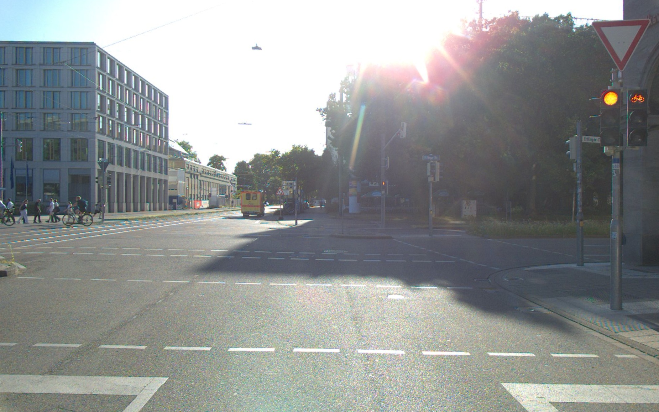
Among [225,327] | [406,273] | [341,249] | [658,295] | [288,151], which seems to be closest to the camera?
[225,327]

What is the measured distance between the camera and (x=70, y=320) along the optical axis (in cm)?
755

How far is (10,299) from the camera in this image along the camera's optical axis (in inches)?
354

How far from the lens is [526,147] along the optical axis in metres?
51.9

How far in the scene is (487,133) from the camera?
4201cm

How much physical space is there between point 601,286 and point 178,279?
8.12 meters

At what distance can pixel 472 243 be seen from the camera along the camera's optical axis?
2175cm

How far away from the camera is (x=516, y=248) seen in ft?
65.1

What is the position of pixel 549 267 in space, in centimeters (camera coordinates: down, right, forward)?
(147, 552, 1433)

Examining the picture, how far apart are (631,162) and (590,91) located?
31468mm

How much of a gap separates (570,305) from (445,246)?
37.3 ft

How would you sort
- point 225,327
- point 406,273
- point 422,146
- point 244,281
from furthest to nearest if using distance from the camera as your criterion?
point 422,146 > point 406,273 > point 244,281 > point 225,327

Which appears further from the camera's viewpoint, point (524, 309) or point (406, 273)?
point (406, 273)

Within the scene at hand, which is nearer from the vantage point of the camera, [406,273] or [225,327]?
[225,327]

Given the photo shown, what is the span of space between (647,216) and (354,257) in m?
7.71

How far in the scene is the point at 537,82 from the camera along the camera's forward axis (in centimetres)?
4140

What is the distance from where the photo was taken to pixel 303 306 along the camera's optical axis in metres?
8.93

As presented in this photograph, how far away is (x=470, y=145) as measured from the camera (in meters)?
43.0

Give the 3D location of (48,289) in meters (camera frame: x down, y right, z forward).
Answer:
(1.38, -4.88, 10.08)

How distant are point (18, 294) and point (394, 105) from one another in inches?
1613

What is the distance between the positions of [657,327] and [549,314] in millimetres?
1535

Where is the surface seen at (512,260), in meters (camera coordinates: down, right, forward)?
(1.49, 5.24, 16.36)

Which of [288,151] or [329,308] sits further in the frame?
[288,151]
